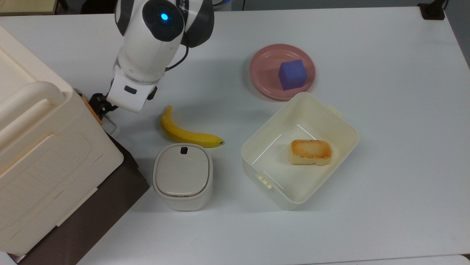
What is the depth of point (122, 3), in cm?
55.4
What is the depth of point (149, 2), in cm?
51.3
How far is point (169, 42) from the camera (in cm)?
52.2
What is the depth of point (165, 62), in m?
0.562
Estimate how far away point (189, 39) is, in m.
0.632
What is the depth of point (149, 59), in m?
0.543
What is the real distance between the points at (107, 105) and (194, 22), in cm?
27.0
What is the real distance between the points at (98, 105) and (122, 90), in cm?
10.9
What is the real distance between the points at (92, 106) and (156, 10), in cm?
28.3
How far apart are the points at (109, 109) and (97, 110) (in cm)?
3.1
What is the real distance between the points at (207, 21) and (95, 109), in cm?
29.7
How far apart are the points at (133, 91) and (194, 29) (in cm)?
16.2
